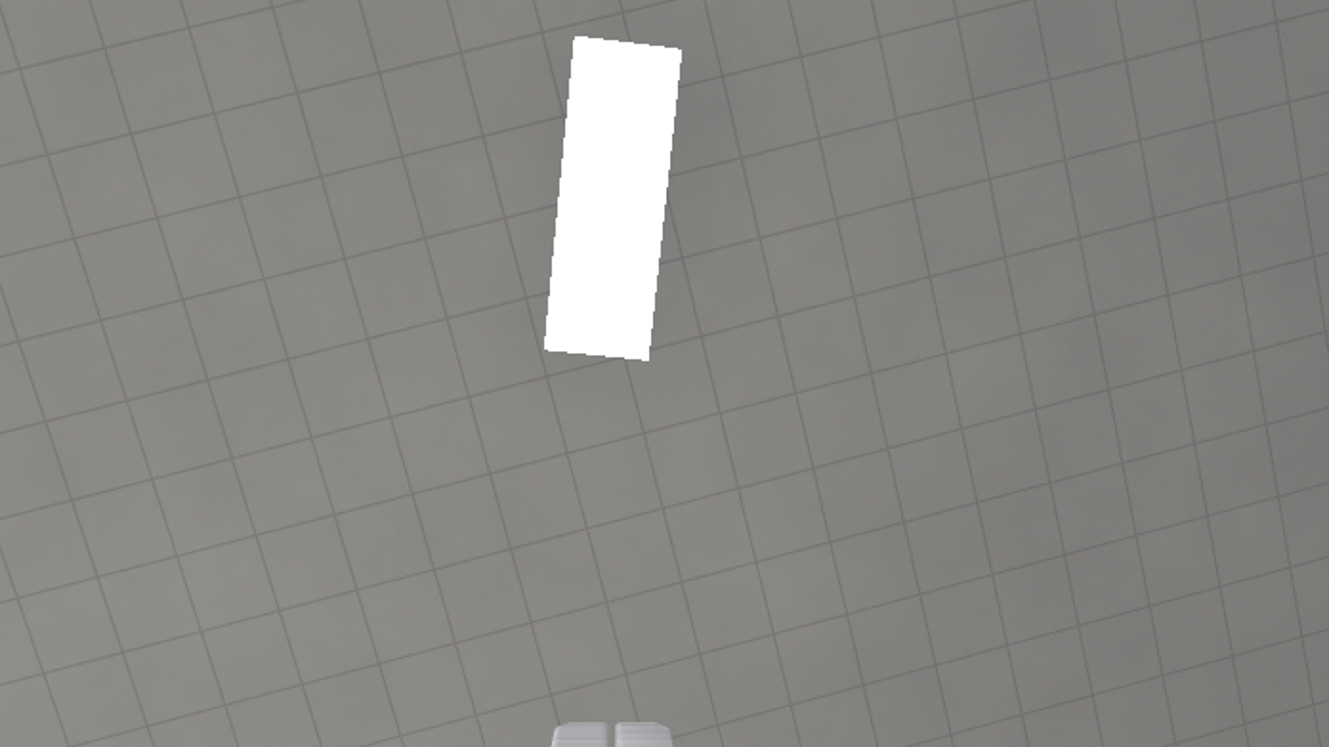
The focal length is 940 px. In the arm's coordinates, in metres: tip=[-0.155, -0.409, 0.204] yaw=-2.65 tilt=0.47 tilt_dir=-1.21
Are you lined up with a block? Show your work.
Block: pixel (611, 197)
Going straight down, the gripper lands at: (575, 487)
Error right in the picture: about 0.010 m
Error up in the picture: about 0.089 m
Picture right, in the arm's axes = (cos(yaw), sin(yaw)) = (cos(-2.65), sin(-2.65)) = (-0.882, -0.472)
Picture up, in the arm's axes = (-sin(yaw), cos(yaw)) = (0.472, -0.882)
Move = error right * picture right + error up * picture up = 0.010 * (-0.882, -0.472) + 0.089 * (0.472, -0.882) = (0.033, -0.083) m
New position = tip + move = (-0.155, -0.409) + (0.033, -0.083) = (-0.122, -0.492) m
Distance to move = sqrt(0.033^2 + (-0.083)^2) = 0.089 m
Lined up (within 0.02 m)? 0.089 >= 0.02, so no
